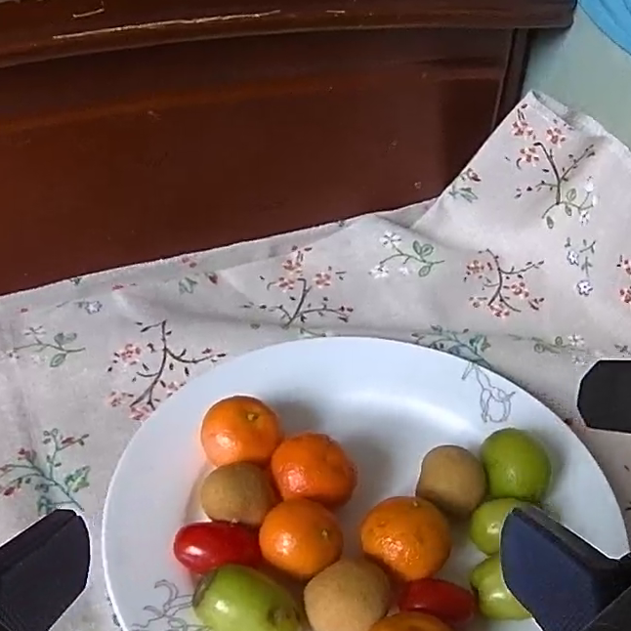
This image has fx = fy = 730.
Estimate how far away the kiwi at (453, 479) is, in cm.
29.4
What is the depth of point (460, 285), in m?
0.404
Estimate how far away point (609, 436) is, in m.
0.333
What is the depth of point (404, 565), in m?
0.248
